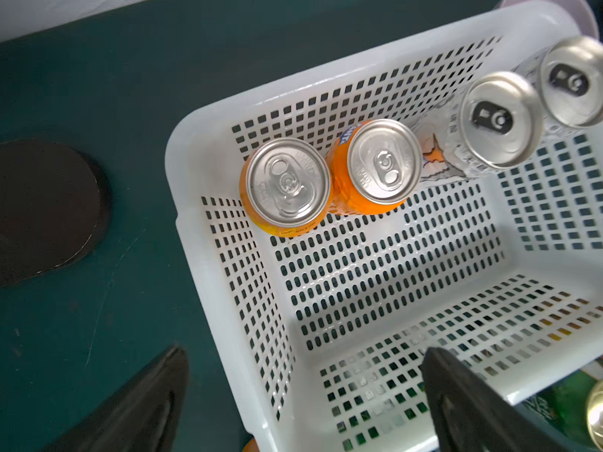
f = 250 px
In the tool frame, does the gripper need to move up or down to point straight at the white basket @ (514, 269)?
down
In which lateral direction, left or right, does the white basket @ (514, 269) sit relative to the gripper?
right
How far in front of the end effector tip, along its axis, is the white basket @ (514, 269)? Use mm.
176 mm
